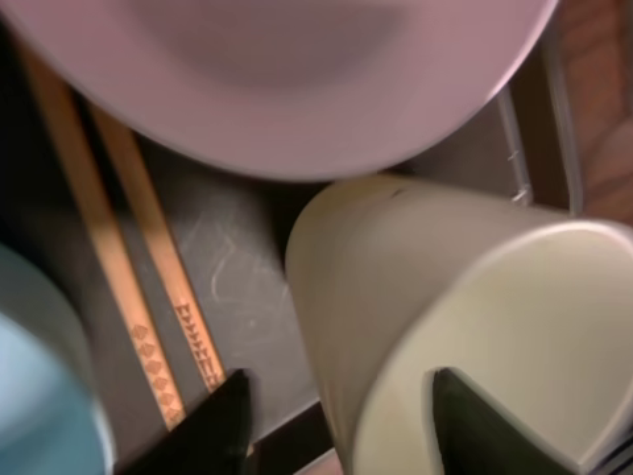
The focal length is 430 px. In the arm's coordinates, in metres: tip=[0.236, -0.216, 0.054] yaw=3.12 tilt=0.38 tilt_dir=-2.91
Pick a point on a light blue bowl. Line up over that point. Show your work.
Light blue bowl: pixel (8, 414)
Spot straight below the gripper: (273, 278)
Offset right in the picture ~ -0.083 m
Offset up in the picture ~ -0.031 m
Picture right, in the arm's axes = (cos(yaw), sin(yaw)) = (cos(3.12), sin(3.12)) = (-1.000, 0.022)
Picture up, in the arm's axes = (-sin(yaw), cos(yaw)) = (-0.022, -1.000)
Move = offset right * picture right + offset up * picture up = -0.083 * (-1.000, 0.022) + (-0.031) * (-0.022, -1.000) = (0.084, 0.029) m
Target = tip + move = (0.236, -0.216) + (0.084, 0.029) = (0.320, -0.187) m
Distance to move = sqrt(0.084**2 + 0.029**2) = 0.089 m
Already lined up (within 0.02 m)? 0.089 >= 0.02, so no
